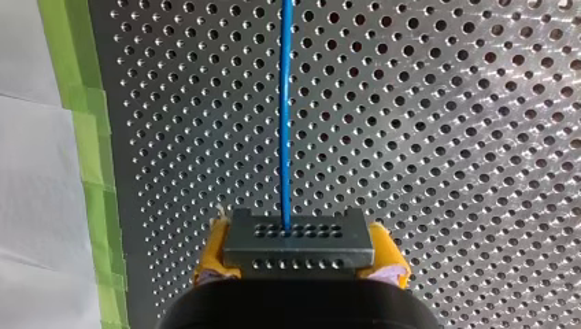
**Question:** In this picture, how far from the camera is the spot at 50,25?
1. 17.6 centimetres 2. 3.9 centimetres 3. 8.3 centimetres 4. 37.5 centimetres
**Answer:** 4

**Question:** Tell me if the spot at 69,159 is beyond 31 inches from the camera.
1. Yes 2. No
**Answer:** 2

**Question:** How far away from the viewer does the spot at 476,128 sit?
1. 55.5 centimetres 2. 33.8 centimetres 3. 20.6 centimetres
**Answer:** 2

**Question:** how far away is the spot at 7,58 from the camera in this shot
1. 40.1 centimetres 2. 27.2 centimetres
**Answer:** 1

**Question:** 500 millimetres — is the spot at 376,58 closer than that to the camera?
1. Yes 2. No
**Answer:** 1

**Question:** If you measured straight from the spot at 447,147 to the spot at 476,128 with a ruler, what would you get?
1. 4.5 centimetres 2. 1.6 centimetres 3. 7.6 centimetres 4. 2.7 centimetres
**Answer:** 4

